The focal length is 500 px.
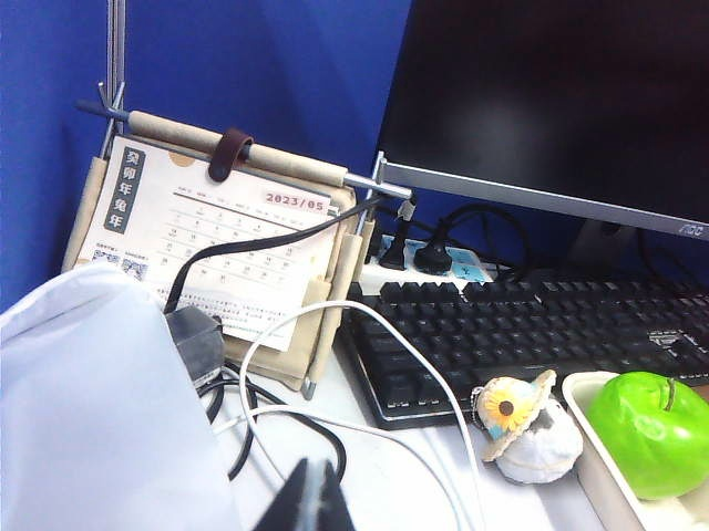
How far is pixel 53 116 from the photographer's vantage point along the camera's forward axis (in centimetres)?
34.4

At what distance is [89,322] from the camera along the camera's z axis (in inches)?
11.34

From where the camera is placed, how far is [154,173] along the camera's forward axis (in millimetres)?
350

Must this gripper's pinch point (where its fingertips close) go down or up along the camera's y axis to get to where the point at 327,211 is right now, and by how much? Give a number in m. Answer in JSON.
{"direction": "up", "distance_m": 0.076}

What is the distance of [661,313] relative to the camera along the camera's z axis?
20.03 inches

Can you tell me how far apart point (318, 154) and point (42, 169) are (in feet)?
0.897

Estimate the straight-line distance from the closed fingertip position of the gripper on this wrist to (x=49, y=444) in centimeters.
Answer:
18.8

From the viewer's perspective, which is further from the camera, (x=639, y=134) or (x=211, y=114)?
(x=211, y=114)

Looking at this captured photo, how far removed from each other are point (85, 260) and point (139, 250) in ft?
0.120

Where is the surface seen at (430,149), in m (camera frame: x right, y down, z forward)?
(0.053, -0.094, 0.404)

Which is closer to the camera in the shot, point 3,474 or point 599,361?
point 3,474

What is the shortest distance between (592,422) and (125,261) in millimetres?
339

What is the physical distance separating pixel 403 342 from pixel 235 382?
117 millimetres

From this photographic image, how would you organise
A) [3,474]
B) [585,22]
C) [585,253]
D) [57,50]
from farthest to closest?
[585,253] → [585,22] → [57,50] → [3,474]

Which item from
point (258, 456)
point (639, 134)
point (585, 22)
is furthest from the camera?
point (639, 134)

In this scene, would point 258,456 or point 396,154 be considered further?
point 396,154

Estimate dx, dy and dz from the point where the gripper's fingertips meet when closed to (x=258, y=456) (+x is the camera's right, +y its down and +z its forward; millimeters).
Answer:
(-54, 76, 209)

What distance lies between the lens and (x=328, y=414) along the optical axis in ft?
1.141

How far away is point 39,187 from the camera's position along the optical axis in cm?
33.5

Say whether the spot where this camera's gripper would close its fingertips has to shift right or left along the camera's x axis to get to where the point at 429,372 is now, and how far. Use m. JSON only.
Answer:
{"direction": "right", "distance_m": 0.056}

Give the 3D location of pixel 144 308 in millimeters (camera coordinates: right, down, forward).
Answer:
(-133, 25, 306)

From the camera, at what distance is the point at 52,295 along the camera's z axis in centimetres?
30.1

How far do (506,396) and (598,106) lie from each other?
24.7 cm

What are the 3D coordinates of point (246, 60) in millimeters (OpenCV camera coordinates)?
(-115, -202, 492)

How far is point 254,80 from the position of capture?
50.2 cm

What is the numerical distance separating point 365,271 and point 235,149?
184mm

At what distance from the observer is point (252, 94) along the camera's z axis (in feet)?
1.667
